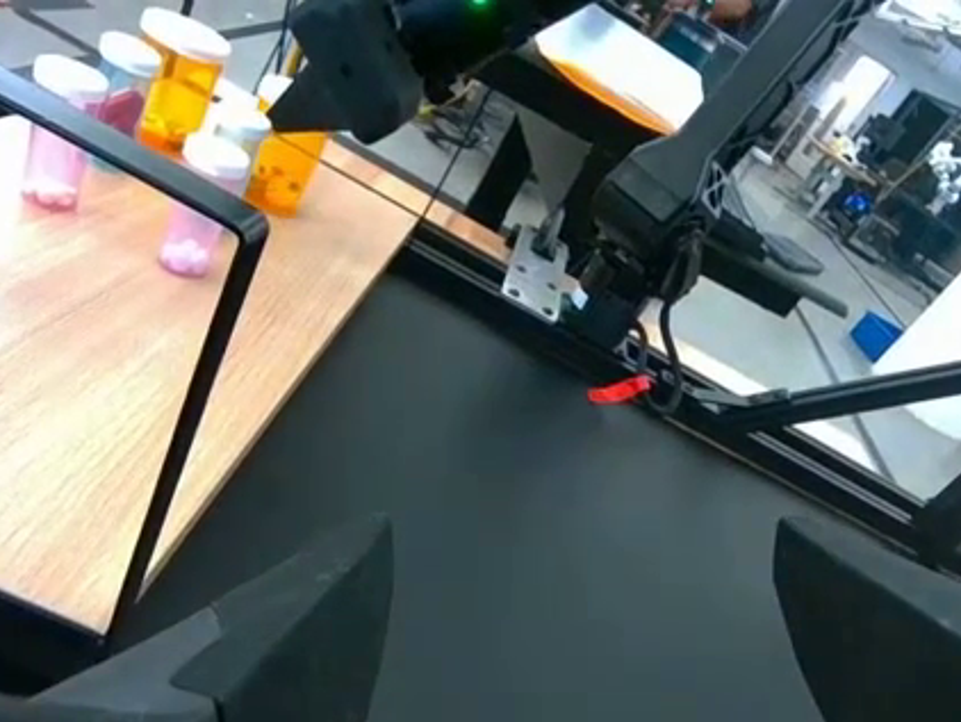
1. Suppose two grippers wait at opposite side edges of the image. Which one, left or right, has the longer reach to the pink bottle at pixel 219,160?
Right.
2. Would packing the pink bottle at pixel 219,160 away shrink the tally of items right of the gripper in the camera's view?
No.
